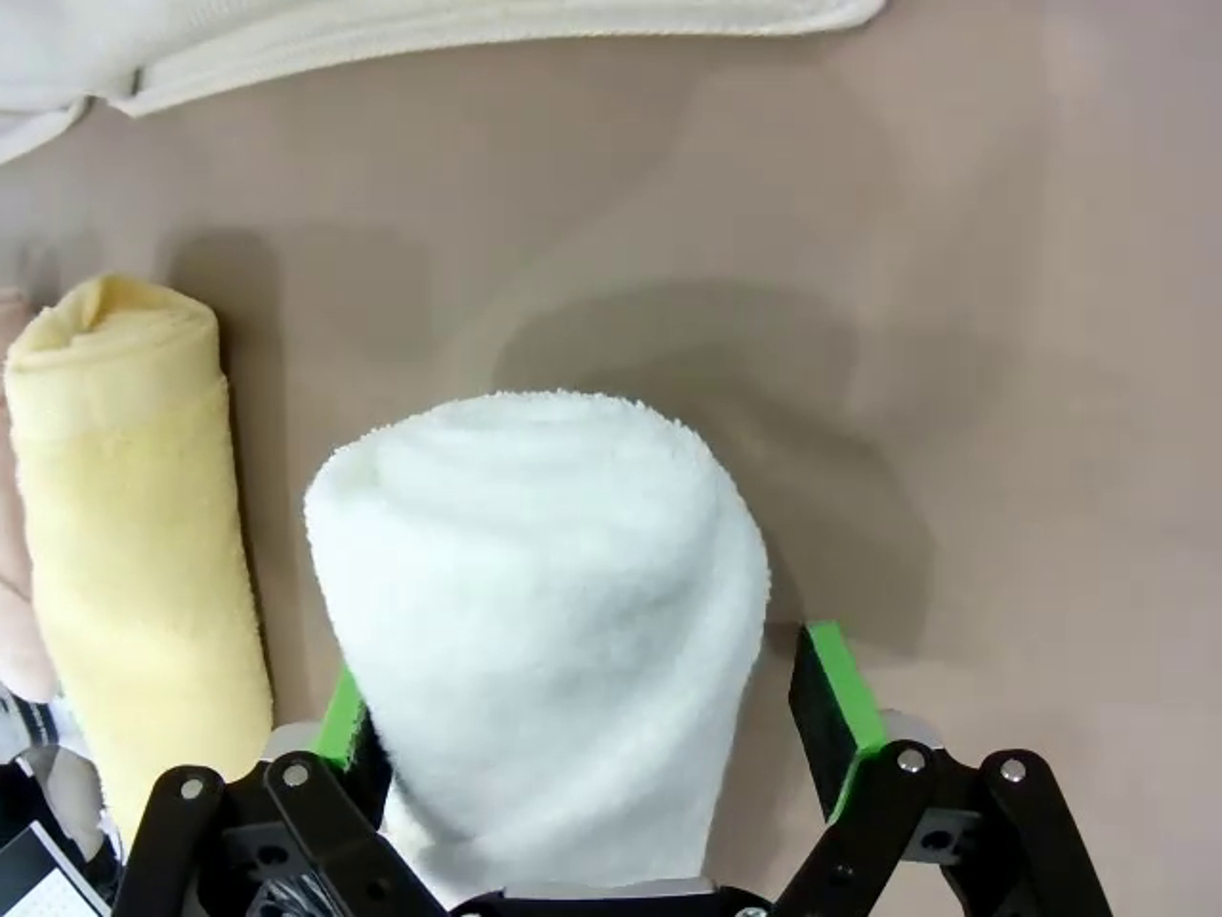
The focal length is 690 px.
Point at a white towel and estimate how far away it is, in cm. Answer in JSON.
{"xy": [545, 612], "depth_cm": 9.3}
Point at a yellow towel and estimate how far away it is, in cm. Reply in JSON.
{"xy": [134, 518], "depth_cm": 17.2}
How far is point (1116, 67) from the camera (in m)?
0.10
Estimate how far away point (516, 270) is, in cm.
16.0
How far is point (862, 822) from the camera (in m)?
0.08
